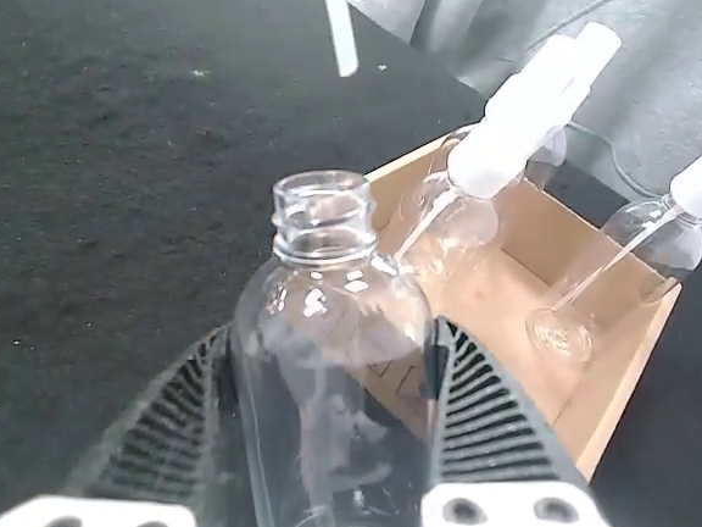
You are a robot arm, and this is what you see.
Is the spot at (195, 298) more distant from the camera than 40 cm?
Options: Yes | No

No

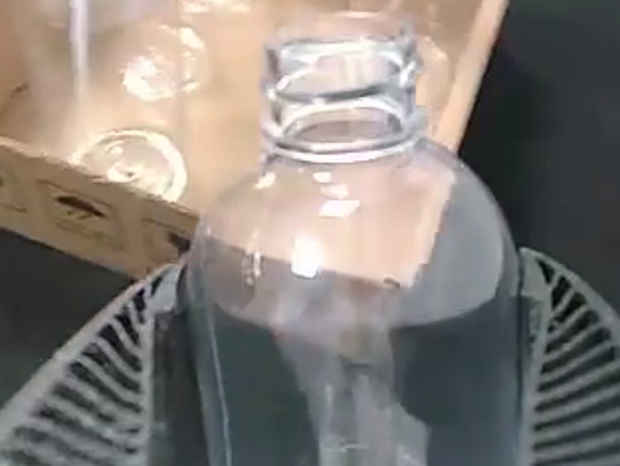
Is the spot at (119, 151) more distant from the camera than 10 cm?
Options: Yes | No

Yes

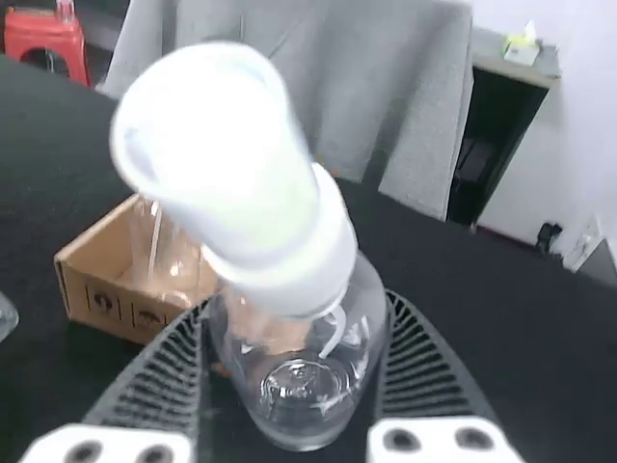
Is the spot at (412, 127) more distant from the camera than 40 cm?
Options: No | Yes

Yes

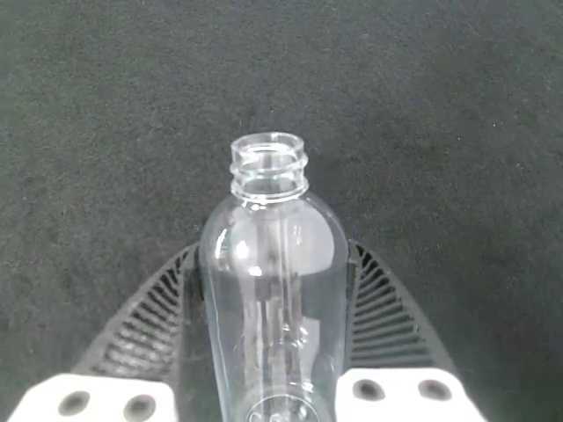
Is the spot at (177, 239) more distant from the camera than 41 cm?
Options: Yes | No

No

